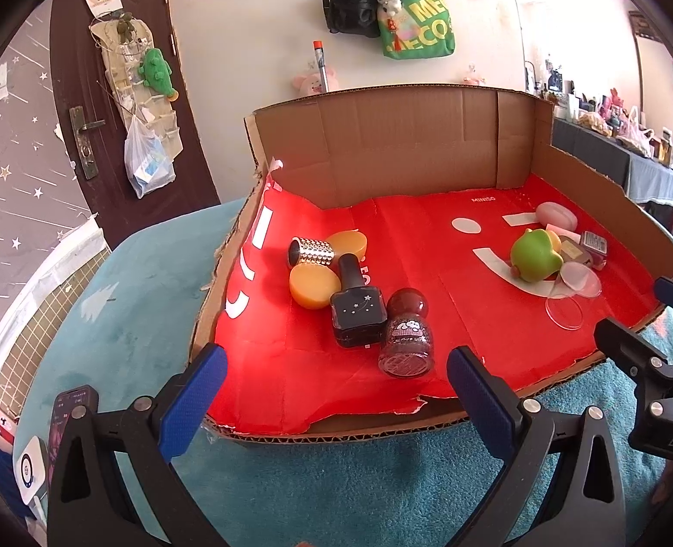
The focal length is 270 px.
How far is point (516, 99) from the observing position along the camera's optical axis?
0.714 feet

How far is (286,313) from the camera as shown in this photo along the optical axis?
0.580ft

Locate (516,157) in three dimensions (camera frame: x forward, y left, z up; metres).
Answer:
(0.269, -0.236, 0.151)

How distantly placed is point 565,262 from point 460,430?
0.460 ft

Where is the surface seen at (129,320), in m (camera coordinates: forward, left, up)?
(0.221, 0.223, -0.051)

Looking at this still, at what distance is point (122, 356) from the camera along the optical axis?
0.182 m

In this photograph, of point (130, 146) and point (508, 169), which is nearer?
point (508, 169)

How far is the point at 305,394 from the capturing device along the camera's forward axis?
0.137 meters

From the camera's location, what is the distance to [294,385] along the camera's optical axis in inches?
5.48

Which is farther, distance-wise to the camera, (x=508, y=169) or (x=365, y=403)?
(x=508, y=169)

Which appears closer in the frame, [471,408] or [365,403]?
[471,408]

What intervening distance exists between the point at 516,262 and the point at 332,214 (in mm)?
201

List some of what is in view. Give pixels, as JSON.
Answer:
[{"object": "phone", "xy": [68, 410]}]

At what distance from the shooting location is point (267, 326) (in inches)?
6.41

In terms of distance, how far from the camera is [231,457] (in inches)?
4.62

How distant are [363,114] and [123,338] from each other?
340 mm

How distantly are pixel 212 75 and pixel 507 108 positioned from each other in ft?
4.326

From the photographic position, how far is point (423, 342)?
13.0 centimetres
